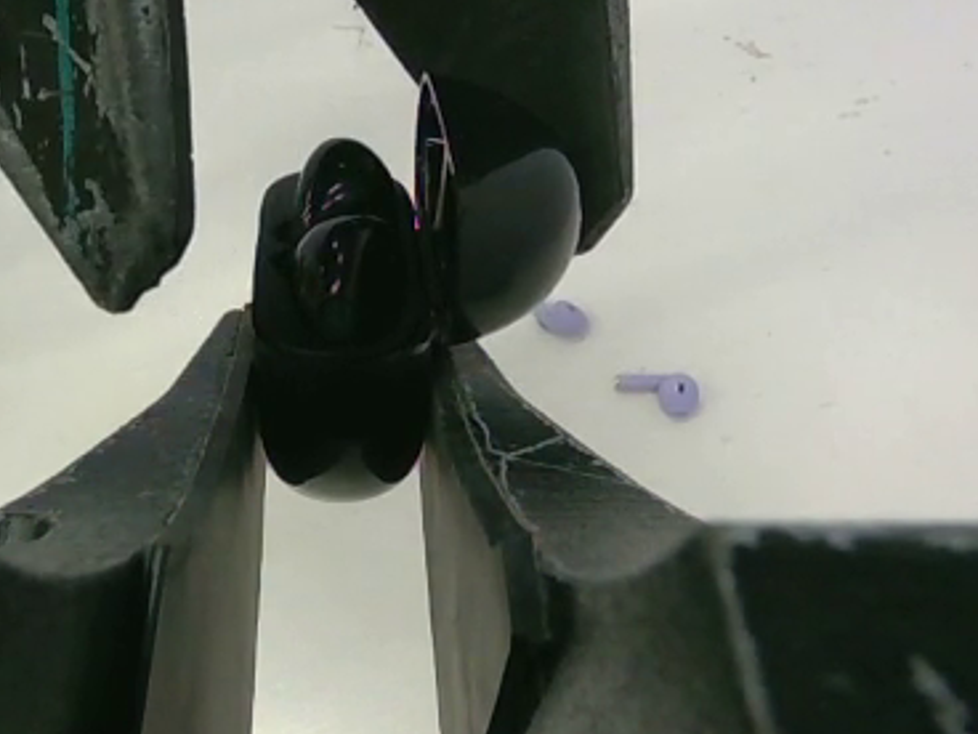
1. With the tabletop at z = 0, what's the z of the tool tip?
~234 mm
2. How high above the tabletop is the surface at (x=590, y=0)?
~275 mm
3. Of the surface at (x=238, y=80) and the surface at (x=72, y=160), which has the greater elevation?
the surface at (x=72, y=160)
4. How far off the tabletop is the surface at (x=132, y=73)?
~301 mm
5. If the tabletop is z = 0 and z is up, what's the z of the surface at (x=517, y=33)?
~268 mm
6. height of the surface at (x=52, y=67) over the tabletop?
~298 mm
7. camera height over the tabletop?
~351 mm
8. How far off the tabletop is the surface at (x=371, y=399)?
~248 mm
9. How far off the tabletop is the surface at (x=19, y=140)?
~291 mm
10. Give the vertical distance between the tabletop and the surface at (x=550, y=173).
~266 mm
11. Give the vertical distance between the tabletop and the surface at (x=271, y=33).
~0 mm
